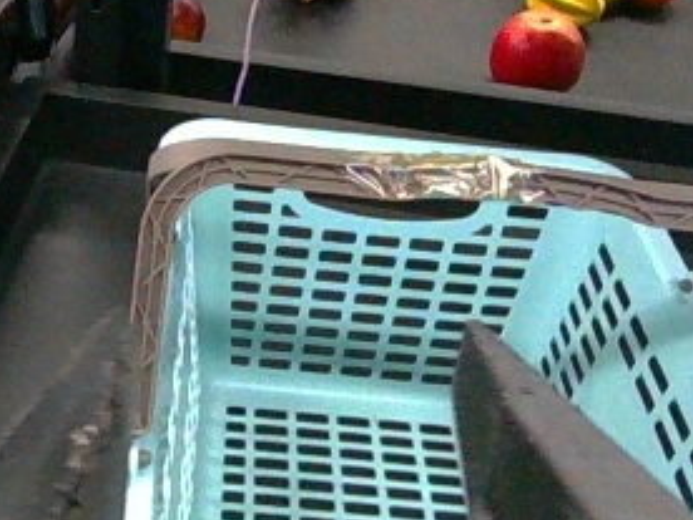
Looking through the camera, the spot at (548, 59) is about 107.6cm away.
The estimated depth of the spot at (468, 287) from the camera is 68.2cm.
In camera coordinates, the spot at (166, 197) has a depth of 37.7cm.
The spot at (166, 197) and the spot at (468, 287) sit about 34.0cm from each other.
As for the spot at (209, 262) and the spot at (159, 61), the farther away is the spot at (159, 61).
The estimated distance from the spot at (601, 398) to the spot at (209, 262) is 25.2cm.
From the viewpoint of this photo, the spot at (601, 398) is 60.6cm away.
